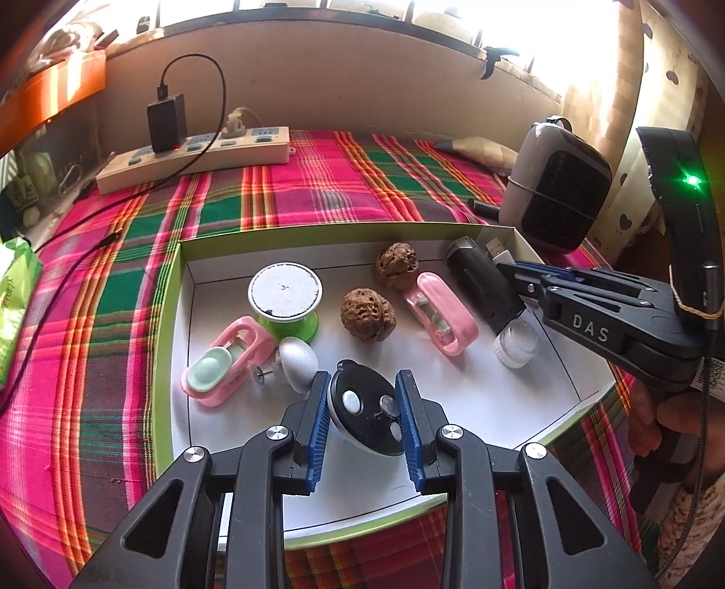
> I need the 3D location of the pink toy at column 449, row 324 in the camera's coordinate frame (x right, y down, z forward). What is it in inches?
(1.8, 0.3, 5.5)
